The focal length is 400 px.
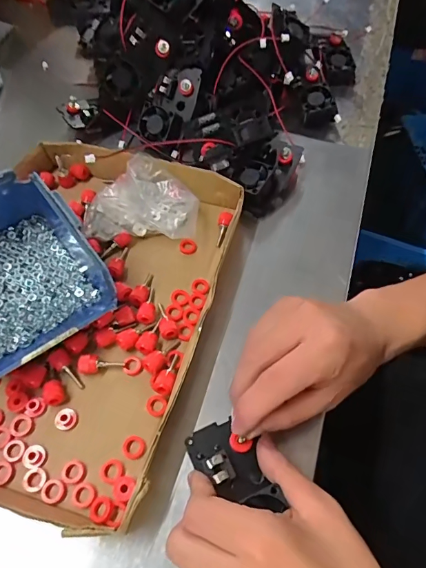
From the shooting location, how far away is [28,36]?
697 millimetres

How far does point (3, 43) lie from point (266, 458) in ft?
2.223

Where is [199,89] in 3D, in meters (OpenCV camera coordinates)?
(-0.015, -0.221, 0.451)

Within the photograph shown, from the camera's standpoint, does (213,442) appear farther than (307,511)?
Yes

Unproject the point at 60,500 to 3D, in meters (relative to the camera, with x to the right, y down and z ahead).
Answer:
(-0.104, 0.147, 0.270)

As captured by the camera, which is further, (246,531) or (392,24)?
(392,24)

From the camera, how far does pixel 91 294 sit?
1.105 ft

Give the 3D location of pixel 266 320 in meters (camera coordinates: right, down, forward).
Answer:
(0.036, 0.025, 0.266)

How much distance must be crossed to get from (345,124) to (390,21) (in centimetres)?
30.9

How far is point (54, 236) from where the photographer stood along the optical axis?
0.364 meters

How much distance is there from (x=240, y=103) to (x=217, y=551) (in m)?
0.436

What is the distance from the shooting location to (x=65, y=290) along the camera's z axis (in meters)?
0.344

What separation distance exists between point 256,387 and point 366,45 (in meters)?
0.619

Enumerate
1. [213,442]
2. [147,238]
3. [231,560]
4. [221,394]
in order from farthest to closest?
[147,238], [221,394], [213,442], [231,560]

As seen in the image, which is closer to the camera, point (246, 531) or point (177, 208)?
point (246, 531)

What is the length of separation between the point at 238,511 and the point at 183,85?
1.351 feet

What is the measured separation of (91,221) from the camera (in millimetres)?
395

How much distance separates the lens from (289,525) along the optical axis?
21.0 centimetres

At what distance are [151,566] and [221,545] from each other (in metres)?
0.084

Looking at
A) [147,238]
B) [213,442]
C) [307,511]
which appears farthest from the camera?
[147,238]

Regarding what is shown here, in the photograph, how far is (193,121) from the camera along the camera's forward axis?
0.447 metres

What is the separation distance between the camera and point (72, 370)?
0.316m

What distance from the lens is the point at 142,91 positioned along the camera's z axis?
17.42 inches
